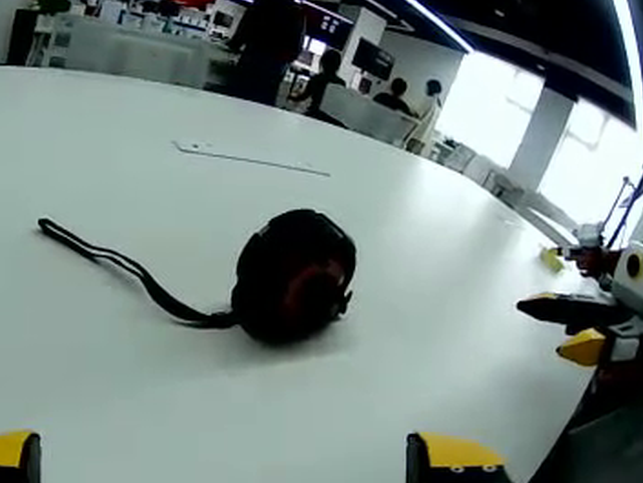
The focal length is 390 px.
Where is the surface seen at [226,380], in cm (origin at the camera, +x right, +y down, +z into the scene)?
(-5.6, 8.4, 21.7)

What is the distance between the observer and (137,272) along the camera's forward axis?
0.247 meters

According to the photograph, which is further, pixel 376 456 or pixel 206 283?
pixel 206 283

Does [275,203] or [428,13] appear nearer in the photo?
[275,203]

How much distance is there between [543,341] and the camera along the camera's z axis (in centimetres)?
50.5

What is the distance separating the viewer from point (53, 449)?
0.126 m

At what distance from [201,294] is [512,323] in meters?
0.445

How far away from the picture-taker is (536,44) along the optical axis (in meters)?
4.415

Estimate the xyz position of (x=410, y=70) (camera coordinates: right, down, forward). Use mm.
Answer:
(1781, -3159, 6568)

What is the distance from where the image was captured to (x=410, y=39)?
656.7 centimetres

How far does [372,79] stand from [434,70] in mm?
2529

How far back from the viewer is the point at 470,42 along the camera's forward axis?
5.638 m

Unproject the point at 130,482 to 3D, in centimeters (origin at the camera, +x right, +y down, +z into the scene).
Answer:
(-8.2, 11.1, 13.4)

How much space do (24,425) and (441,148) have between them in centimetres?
589.2

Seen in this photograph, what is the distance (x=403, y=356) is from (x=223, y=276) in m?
0.169

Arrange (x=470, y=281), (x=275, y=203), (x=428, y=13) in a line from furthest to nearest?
(x=428, y=13) → (x=470, y=281) → (x=275, y=203)

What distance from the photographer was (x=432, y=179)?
1.270 m

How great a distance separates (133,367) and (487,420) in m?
0.287

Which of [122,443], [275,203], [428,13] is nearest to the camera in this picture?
[122,443]

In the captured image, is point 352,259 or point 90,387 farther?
point 352,259

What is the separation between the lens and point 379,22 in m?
6.401

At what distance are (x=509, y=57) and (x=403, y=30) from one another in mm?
2192

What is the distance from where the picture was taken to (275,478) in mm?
173
